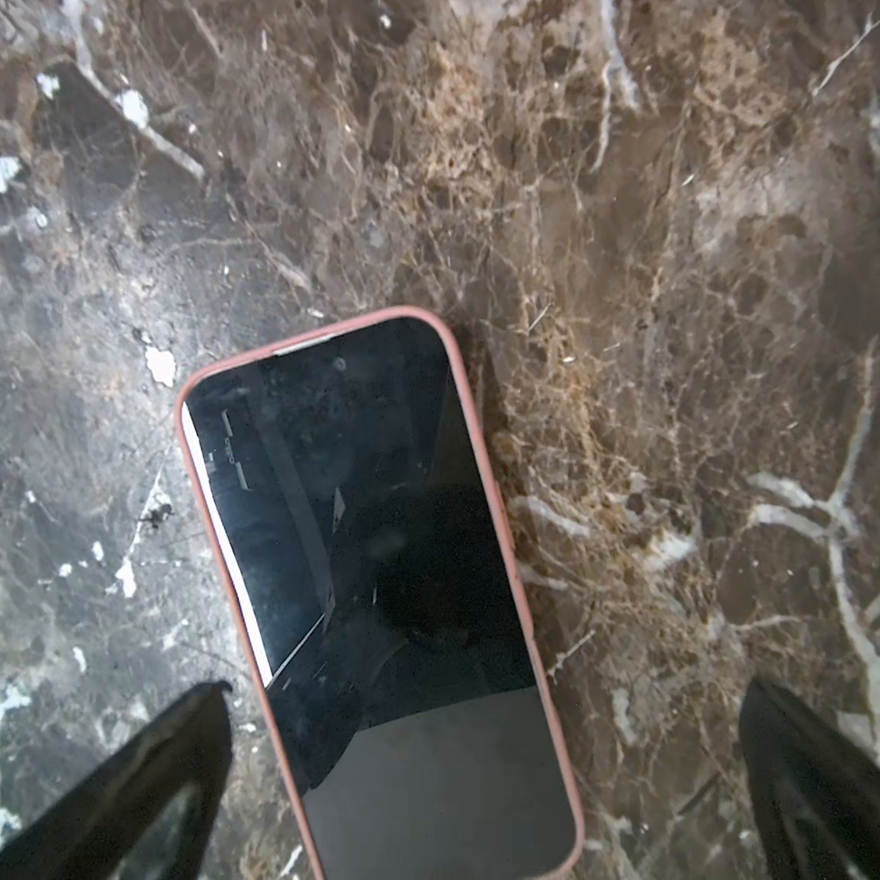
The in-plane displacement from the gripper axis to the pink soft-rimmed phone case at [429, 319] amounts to 0.012 m to the left and 0.048 m up.
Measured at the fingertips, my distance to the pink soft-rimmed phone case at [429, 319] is 0.081 m.
